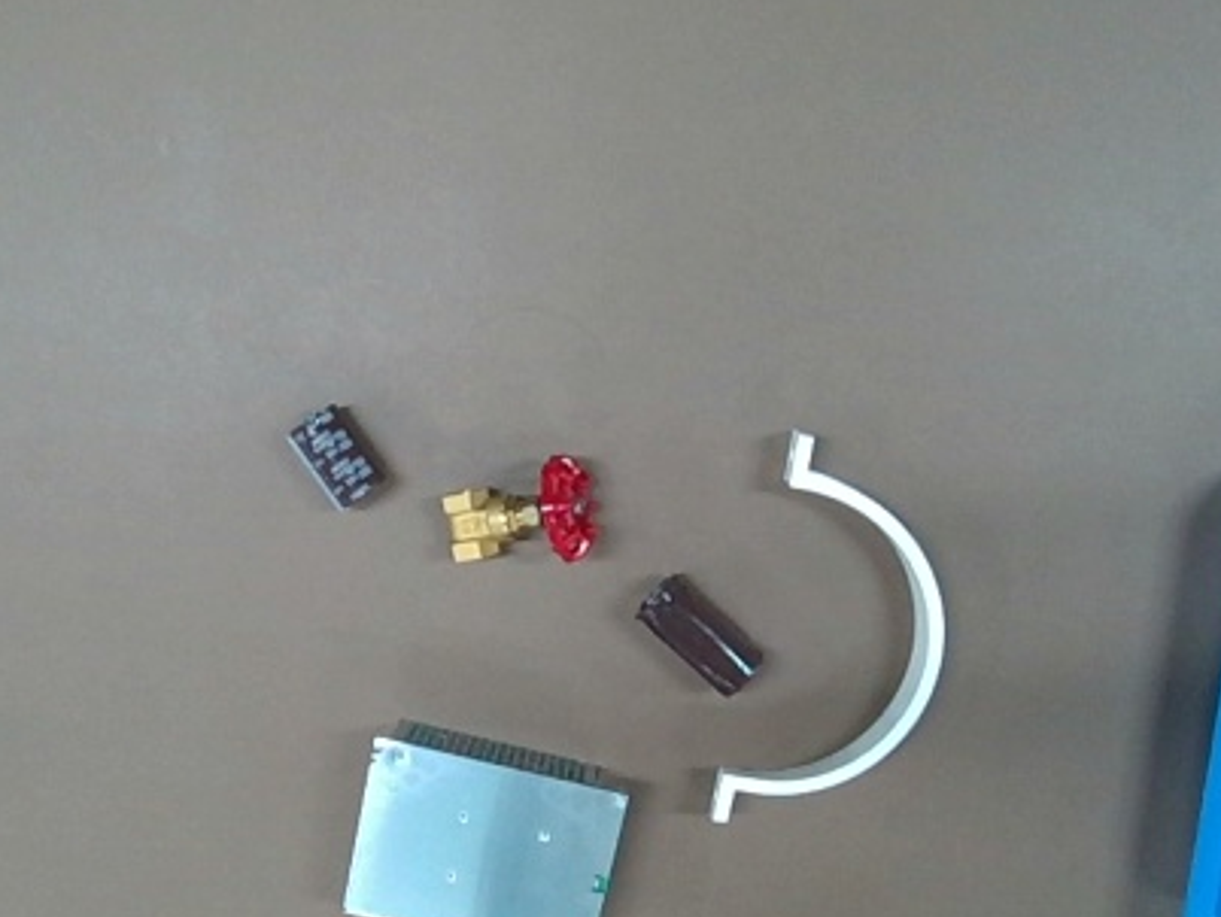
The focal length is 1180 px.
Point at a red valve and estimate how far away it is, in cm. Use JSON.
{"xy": [563, 481], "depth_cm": 55.6}
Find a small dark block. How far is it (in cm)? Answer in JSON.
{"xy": [675, 611], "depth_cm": 57.7}
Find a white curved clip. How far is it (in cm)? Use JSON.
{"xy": [900, 718], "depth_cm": 57.6}
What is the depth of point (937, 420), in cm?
57.1
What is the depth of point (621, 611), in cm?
60.5
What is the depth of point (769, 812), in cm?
61.5
